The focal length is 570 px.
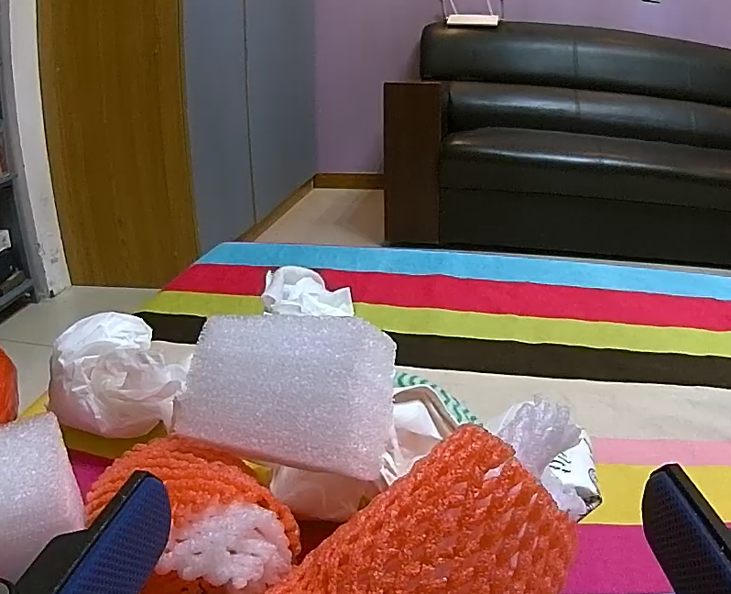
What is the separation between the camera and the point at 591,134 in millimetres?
1751

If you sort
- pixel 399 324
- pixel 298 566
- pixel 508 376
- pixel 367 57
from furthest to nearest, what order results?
1. pixel 367 57
2. pixel 399 324
3. pixel 508 376
4. pixel 298 566

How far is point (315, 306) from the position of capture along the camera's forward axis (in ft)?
1.069

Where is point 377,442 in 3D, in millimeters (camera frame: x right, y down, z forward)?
(4, 47, 179)

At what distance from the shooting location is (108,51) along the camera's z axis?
1329mm

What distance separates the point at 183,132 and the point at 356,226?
83.5 cm

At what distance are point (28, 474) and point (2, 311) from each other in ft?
5.279

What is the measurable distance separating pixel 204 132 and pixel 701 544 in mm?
1568

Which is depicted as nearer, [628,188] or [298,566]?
[298,566]

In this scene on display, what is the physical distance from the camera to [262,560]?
150 millimetres

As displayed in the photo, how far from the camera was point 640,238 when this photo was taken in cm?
164.8

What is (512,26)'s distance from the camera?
2038mm

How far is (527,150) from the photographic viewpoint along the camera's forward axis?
164.7cm

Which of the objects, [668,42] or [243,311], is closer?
[243,311]

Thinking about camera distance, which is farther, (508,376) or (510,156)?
(510,156)

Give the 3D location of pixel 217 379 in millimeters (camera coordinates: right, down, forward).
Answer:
(-57, 31, 211)

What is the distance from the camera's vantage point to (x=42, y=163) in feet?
4.824

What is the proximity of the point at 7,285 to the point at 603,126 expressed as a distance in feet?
6.771

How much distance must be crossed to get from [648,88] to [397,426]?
7.267 feet

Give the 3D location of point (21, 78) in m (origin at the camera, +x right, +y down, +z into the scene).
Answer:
(-0.994, -0.627, 1.318)

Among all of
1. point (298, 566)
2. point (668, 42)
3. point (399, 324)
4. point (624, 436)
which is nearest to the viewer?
point (298, 566)

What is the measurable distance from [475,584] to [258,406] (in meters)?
0.097

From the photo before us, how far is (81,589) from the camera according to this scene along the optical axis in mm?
71
